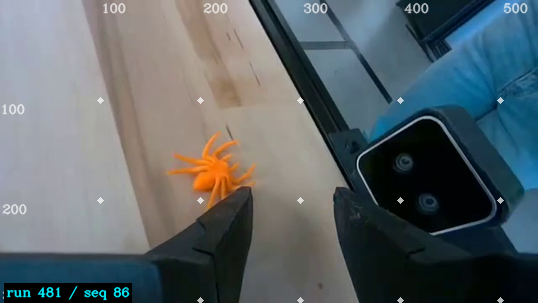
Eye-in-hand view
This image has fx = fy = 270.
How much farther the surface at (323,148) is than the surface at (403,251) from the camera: 8.2 cm.
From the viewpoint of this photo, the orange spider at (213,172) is 10.9 cm away.
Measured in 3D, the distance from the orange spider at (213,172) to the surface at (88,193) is 4.2 cm.
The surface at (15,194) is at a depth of 8.2 cm.
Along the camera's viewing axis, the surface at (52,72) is 10.3 cm out.
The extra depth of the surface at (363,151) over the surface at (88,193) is 3.5 cm.
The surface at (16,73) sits 9.7 cm from the camera.
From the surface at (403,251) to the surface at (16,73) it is 13.7 cm.
